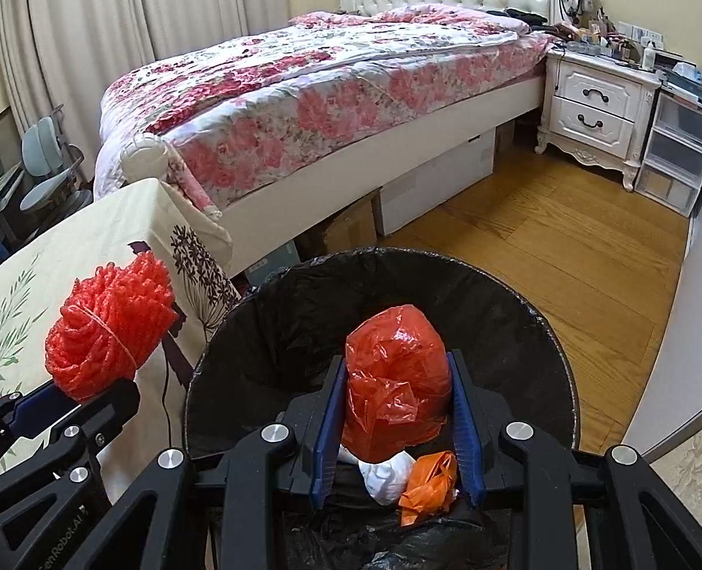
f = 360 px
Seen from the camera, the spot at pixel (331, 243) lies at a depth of 103.1 centimeters.
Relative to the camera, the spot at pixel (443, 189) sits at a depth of 127.4 centimeters.
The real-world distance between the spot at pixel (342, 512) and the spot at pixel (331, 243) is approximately 85.5 centimeters.
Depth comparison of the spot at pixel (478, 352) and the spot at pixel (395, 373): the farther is the spot at pixel (478, 352).
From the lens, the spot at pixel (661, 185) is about 110.3 centimeters away.
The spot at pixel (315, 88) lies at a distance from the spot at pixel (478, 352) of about 67.6 centimeters.
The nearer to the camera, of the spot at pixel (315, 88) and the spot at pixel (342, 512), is the spot at pixel (342, 512).
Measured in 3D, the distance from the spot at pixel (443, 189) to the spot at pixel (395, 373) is 128.1 centimeters.
